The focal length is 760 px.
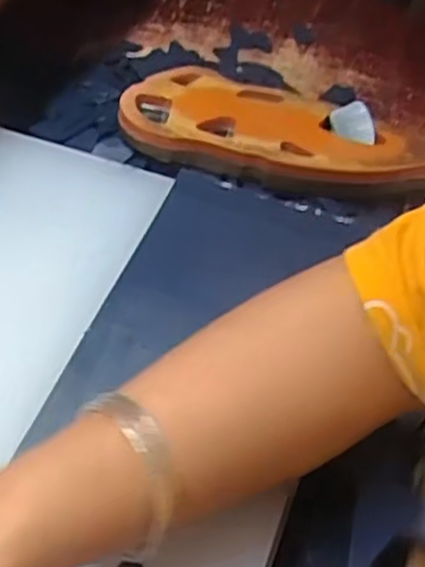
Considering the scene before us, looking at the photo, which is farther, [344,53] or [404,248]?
[344,53]

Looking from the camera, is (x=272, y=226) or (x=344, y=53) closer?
(x=272, y=226)

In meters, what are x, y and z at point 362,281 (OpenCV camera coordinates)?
(0.060, -0.001, 0.305)

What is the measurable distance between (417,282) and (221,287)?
183 millimetres

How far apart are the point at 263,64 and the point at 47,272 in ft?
1.162

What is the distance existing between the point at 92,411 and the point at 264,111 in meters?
0.360

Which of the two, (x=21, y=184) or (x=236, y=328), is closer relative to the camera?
(x=236, y=328)

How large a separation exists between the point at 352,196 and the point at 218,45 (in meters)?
0.270

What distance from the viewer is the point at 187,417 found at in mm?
274

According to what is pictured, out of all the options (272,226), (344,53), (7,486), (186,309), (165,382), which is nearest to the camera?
(7,486)

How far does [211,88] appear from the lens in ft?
1.972

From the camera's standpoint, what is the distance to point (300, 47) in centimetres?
74.7

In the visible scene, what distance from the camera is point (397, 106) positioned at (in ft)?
2.270

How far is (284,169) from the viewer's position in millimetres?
537

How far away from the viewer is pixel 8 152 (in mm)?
529

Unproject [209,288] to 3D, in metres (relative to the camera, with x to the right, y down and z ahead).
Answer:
(-0.002, 0.003, 0.459)

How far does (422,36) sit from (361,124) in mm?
270

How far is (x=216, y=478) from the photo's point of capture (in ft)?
0.923

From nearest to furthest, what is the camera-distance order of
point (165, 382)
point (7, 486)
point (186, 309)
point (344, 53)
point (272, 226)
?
point (7, 486) < point (165, 382) < point (186, 309) < point (272, 226) < point (344, 53)

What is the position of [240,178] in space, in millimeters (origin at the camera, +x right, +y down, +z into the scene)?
(20, -74, 547)

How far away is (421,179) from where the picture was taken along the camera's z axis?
55.6 centimetres

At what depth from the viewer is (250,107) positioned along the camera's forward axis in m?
0.590

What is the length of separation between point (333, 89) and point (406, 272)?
441 millimetres
